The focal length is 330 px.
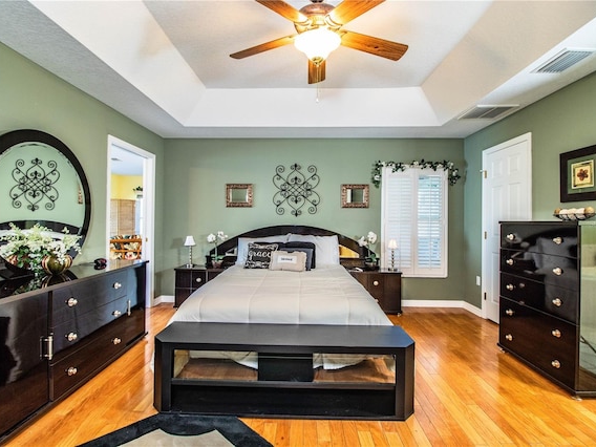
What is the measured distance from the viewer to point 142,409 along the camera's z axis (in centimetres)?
217

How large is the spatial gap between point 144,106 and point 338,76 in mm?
2202

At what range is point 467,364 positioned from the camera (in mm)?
2975

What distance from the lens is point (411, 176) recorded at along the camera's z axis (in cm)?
500

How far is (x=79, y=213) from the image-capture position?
3119 millimetres

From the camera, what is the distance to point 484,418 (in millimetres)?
2169

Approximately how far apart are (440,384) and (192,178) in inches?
165

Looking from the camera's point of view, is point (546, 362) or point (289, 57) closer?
point (546, 362)

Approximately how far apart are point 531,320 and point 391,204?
8.12 feet

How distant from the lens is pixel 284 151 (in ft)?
16.5

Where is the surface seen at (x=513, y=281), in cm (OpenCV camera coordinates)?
(201, 54, 314)

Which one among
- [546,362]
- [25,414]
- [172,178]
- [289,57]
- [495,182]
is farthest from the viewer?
[172,178]

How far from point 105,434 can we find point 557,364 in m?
3.17

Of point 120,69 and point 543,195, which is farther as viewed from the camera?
point 543,195

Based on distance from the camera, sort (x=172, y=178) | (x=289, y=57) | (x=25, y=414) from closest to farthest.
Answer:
(x=25, y=414) → (x=289, y=57) → (x=172, y=178)

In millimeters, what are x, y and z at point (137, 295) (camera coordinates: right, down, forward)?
(-1608, 721, 3291)

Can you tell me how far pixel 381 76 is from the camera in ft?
12.6

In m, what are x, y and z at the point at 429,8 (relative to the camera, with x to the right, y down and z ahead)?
(1.04, -1.70, 2.65)

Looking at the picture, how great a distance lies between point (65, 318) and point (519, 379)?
3464 mm

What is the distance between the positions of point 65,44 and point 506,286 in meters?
4.21

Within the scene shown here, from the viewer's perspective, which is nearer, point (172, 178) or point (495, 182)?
point (495, 182)

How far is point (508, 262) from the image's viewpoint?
3.22 m

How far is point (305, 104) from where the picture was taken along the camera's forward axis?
432 centimetres
